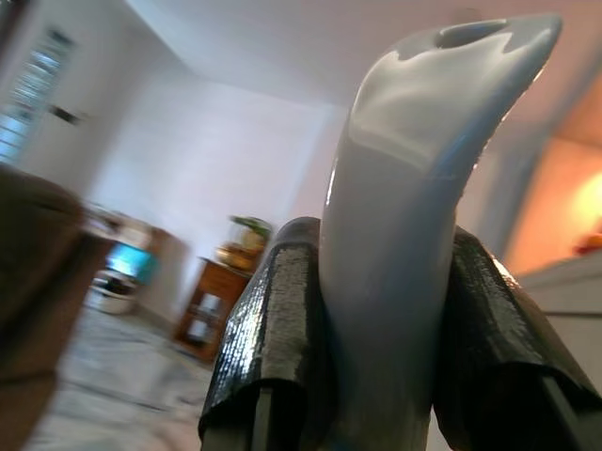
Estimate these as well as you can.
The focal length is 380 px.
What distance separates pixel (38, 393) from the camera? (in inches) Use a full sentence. The distance from the camera to pixel (38, 393) is 38.0 in.
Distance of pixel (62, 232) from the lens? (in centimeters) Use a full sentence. Along the camera's viewing axis, pixel (62, 232) is 93.2 cm out.
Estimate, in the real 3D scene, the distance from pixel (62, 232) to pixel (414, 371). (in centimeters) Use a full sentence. Pixel (414, 371) lies at a distance from pixel (62, 232) of about 106.0 cm.
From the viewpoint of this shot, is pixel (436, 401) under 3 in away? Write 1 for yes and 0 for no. 1
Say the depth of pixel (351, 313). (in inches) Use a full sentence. Pixel (351, 313) has a depth from the camera of 2.4 in.
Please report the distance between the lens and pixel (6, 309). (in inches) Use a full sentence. Pixel (6, 309) is at a depth of 34.3 in.
